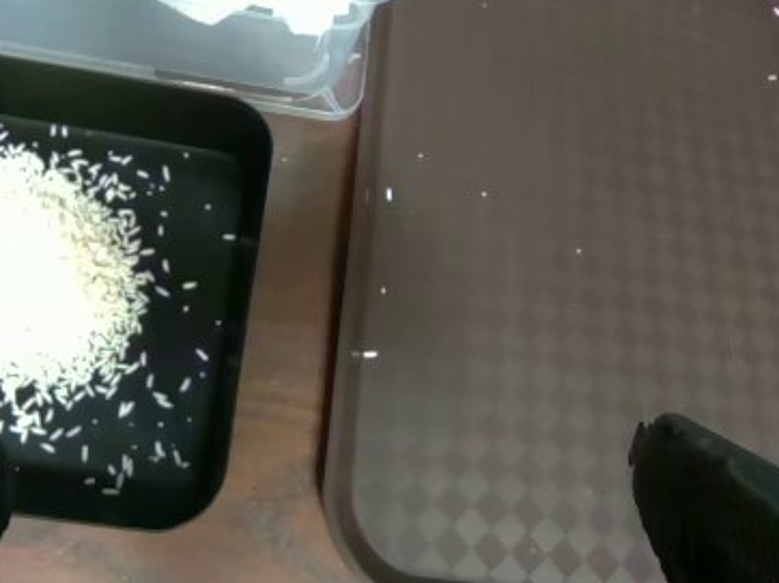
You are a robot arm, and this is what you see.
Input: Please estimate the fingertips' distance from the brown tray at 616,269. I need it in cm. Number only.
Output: 32.2
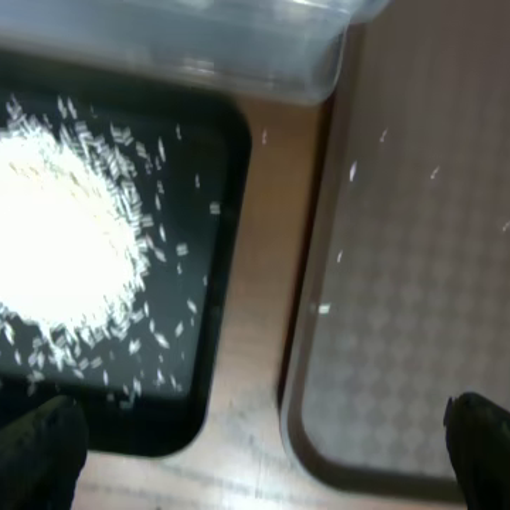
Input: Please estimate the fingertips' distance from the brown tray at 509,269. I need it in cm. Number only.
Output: 25.5
